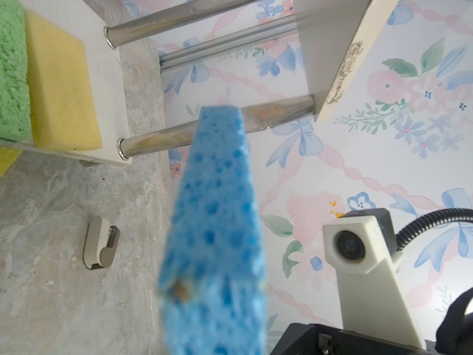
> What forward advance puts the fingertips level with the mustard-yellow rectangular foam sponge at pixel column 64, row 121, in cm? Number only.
19.0
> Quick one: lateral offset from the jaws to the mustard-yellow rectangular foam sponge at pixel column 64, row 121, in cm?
15.4 left
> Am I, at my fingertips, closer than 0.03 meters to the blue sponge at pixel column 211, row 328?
No
